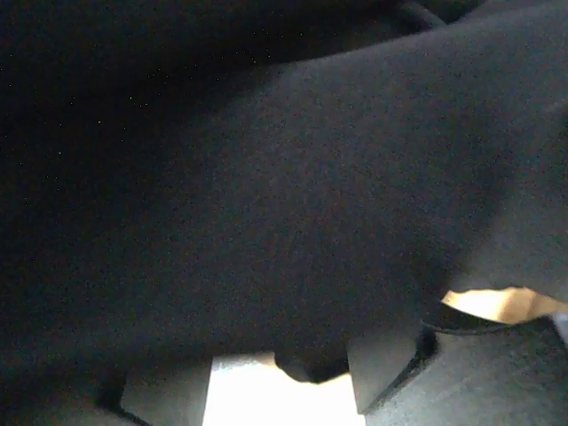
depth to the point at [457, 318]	7.2 centimeters
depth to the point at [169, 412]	7.8 centimeters
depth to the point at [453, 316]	7.4 centimeters
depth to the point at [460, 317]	7.3 centimeters
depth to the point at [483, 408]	4.5 centimeters
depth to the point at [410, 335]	6.3 centimeters
